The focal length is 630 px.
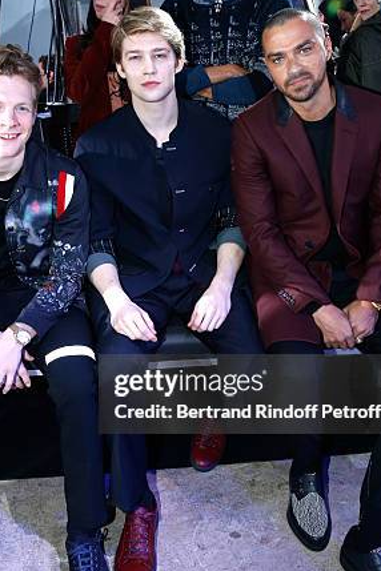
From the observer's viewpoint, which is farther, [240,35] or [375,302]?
[240,35]

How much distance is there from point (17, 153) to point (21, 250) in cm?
32

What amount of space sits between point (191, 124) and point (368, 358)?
3.37 feet

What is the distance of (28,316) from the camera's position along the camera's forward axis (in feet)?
6.52

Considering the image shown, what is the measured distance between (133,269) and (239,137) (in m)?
0.61

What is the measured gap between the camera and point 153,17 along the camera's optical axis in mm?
2107

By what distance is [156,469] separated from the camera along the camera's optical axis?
244cm

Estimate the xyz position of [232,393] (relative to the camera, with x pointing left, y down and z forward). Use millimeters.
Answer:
(-146, 377, 2241)

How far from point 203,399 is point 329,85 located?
1203 millimetres

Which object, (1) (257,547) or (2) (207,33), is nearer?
(1) (257,547)

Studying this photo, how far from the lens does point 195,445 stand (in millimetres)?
2442

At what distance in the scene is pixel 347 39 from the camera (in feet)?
9.60

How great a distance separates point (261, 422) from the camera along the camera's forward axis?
2.32m

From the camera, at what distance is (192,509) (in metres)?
2.24

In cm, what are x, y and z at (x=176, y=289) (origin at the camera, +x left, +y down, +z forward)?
(5, 1, 225)

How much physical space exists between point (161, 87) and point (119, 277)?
26.6 inches

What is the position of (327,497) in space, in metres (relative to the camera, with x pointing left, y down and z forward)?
(-0.48, 0.75, 2.29)

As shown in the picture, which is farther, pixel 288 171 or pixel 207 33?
pixel 207 33

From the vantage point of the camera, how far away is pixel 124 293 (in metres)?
2.13

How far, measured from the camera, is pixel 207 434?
2445mm

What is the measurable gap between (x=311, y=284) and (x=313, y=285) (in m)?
0.01
